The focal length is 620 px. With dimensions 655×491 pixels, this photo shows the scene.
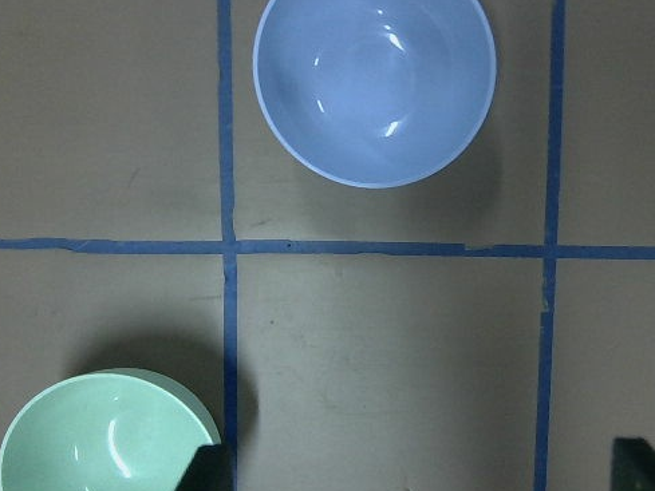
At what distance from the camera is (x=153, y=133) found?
46.3 centimetres

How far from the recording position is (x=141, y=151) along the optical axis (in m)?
0.47

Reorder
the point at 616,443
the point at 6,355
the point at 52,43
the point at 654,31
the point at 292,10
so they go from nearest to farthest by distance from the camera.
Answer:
the point at 616,443 < the point at 292,10 < the point at 654,31 < the point at 52,43 < the point at 6,355

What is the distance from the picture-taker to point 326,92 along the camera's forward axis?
0.44 metres

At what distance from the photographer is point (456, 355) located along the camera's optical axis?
47.1cm

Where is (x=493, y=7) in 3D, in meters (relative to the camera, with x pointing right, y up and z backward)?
(0.120, 0.172, -0.438)

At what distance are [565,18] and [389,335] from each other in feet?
0.88

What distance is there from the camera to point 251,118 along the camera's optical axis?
0.46 meters

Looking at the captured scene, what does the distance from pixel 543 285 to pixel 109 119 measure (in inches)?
13.56

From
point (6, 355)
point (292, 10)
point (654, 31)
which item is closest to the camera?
point (292, 10)

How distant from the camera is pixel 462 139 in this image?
1.248 feet

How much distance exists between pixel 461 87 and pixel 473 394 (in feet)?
0.76

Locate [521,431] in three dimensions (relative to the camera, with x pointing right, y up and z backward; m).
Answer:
(0.150, -0.144, -0.475)

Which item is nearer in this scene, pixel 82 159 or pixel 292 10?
pixel 292 10

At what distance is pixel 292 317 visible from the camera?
47.5 centimetres

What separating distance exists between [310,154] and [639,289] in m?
0.27

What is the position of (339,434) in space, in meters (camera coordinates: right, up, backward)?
(0.010, -0.146, -0.484)

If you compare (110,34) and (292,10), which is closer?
(292,10)

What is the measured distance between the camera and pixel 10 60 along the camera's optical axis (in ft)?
1.52

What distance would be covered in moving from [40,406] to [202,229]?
160mm

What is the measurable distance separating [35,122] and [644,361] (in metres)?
0.49

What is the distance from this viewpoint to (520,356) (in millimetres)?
468

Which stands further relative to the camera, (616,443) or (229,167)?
(229,167)
